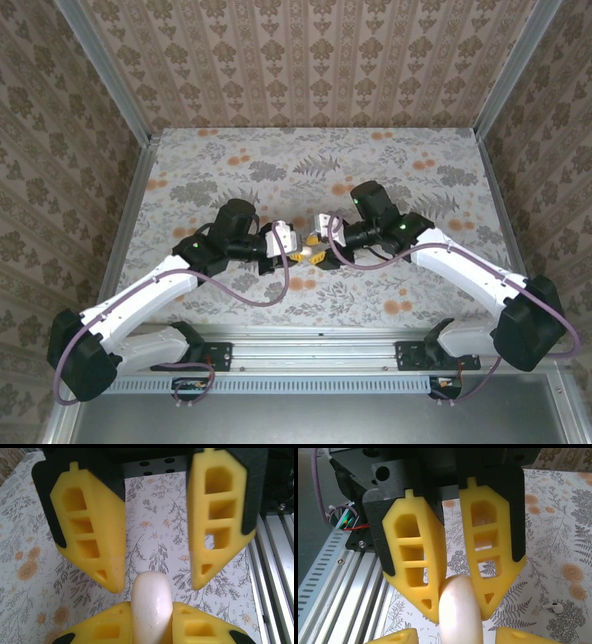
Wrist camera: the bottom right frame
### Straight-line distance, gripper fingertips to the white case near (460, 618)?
0.018 m

